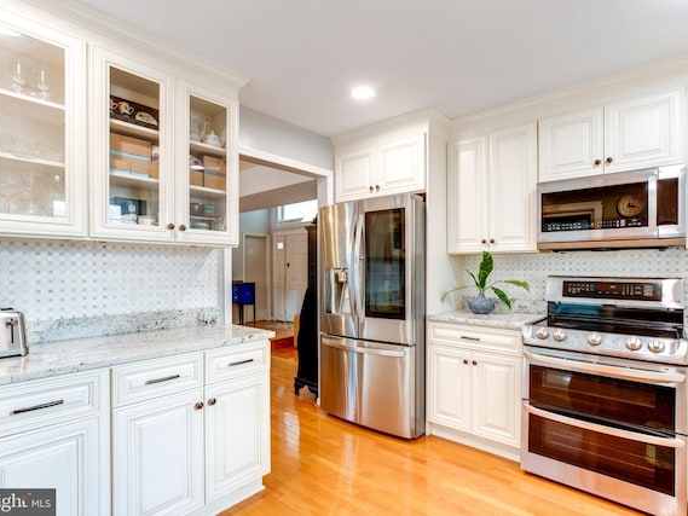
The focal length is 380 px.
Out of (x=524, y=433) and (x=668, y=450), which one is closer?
(x=668, y=450)

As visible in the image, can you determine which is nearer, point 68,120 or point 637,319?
point 68,120

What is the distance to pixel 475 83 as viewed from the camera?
246cm

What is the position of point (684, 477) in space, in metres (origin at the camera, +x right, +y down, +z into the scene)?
(1.68, 1.09, 1.79)

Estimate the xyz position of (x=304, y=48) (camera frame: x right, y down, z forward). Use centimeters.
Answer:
(-22, -116, 209)

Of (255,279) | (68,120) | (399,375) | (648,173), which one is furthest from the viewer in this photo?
(255,279)

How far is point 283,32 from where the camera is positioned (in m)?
1.95

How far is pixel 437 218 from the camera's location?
2.96 metres

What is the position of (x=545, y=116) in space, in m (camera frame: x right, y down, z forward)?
(1.44, -1.00, 2.61)

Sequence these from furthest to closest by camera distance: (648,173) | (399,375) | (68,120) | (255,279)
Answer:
1. (255,279)
2. (399,375)
3. (648,173)
4. (68,120)

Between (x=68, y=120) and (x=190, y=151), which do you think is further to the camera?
(x=190, y=151)

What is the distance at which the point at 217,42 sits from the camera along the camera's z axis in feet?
6.75

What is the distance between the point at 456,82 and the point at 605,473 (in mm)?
2467

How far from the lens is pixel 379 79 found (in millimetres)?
2413

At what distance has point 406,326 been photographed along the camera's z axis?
8.96 ft

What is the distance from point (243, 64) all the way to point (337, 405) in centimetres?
260

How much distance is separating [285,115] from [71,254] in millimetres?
1767

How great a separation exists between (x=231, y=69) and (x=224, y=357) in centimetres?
170

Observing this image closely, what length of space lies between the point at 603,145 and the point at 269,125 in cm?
239

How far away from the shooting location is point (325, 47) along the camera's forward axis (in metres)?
2.07

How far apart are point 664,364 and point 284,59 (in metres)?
2.63

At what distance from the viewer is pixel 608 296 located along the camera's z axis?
2442mm

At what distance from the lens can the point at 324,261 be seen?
10.5 ft
